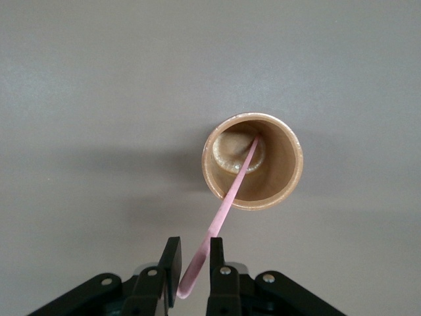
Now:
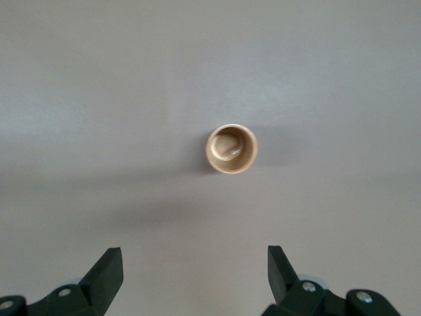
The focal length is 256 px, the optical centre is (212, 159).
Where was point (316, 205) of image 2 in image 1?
[342, 254]
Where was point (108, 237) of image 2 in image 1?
[11, 248]
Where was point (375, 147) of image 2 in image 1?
out of view
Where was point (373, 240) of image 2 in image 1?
out of view
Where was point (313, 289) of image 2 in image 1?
on the gripper
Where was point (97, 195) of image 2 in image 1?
[2, 180]
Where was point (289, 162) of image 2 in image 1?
[313, 180]
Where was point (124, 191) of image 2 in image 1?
[45, 182]
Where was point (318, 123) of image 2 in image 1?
[372, 126]
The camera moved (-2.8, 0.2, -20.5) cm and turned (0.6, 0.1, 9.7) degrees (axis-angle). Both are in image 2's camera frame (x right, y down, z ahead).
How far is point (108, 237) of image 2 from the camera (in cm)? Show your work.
In image 1: (11, 248)
Lens distortion: small
Without the rotation = (11, 248) rotated by (-0.6, -0.1, -9.7) degrees = (28, 284)
Disparity in x = 28 − 108 = -80 px
Pixels from centre = 28 − 212 = -184 px
Depth = (focal length × move right − pixels from centre × move ahead) / disparity = (256 × (-2.8) − (-184) × (-20.5)) / (-80) = (-716.8 − 3772) / (-80) = -4488.8 / (-80) = 56.1 cm
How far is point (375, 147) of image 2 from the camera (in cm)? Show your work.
In image 1: out of view, so can't triangulate
Estimated depth ≈ 53.0 cm
